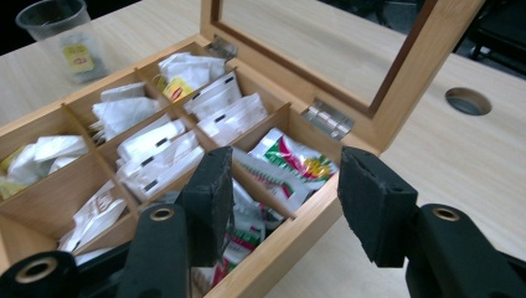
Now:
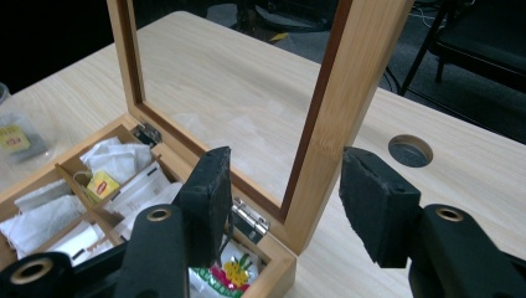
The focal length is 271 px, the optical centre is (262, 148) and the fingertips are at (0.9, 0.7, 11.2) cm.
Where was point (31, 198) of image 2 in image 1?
[115, 92]
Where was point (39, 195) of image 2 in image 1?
[121, 92]
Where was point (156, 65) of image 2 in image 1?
out of view
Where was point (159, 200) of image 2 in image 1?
[232, 110]
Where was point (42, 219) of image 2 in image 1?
[127, 110]
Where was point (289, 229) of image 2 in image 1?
[377, 124]
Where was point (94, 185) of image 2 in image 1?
[170, 90]
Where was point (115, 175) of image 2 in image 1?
[190, 84]
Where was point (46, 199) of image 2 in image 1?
[126, 97]
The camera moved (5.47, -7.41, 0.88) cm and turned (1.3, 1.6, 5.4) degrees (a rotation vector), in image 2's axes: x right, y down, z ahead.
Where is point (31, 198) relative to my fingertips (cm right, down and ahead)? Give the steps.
In image 1: (115, 92)
Lens distortion: small
Without the rotation = (115, 92) rotated by (-1.3, -1.6, -5.4) degrees = (101, 112)
Shift in y = 112 − 198 = -86 px
Pixels from centre = 112 − 148 = -36 px
Depth = (focal length × move down − pixels from centre × move ahead) ÷ shift = (271 × (-7.41) − (-36) × 0.88) ÷ (-86) = (-2008.11 − (-31.68)) ÷ (-86) = -1976.43 ÷ (-86) = 23.0 cm
Right of the camera ≈ -19.8 cm
Down from the camera ≈ 4.3 cm
Offset = (right, down, depth) − fingertips = (-19.8, 4.3, 23.0) − (0.9, 0.7, 11.2) = (-20.7, 3.6, 11.8) cm
Between the fingers? no
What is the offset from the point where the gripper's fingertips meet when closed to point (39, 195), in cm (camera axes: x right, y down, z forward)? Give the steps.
In image 1: (121, 92)
Lens distortion: small
Without the rotation = (121, 92) rotated by (-1.3, -1.6, -5.4) degrees = (107, 112)
Shift in y = 112 − 195 = -83 px
Pixels from centre = 112 − 148 = -36 px
Depth = (focal length × move down − pixels from centre × move ahead) ÷ shift = (271 × (-7.41) − (-36) × 0.88) ÷ (-83) = (-2008.11 − (-31.68)) ÷ (-83) = -1976.43 ÷ (-83) = 23.8 cm
Right of the camera ≈ -19.9 cm
Down from the camera ≈ 4.2 cm
Offset = (right, down, depth) − fingertips = (-19.9, 4.2, 23.8) − (0.9, 0.7, 11.2) = (-20.8, 3.5, 12.6) cm
Between the fingers? no
